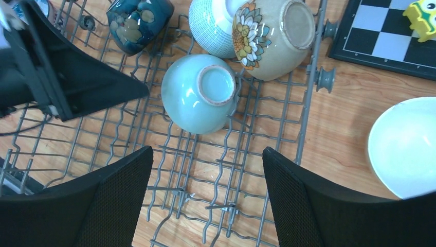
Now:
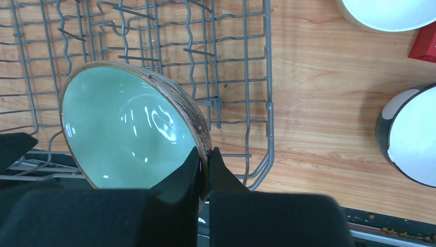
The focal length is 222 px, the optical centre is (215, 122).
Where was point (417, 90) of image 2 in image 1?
out of view
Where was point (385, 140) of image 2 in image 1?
out of view
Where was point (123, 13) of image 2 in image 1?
hidden
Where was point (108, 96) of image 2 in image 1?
hidden
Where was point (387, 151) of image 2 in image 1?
out of view
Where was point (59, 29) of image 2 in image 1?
hidden
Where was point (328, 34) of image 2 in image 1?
[355, 179]
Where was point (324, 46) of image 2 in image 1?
hidden
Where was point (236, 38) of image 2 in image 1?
hidden
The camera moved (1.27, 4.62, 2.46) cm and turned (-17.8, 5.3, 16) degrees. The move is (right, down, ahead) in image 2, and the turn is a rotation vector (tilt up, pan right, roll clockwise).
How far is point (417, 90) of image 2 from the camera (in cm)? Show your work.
Same point in image 1: out of view, so can't triangulate
Depth by eye ≈ 22.5 cm
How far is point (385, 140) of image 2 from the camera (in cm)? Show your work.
Same point in image 1: out of view, so can't triangulate
Depth by eye ≈ 23.9 cm
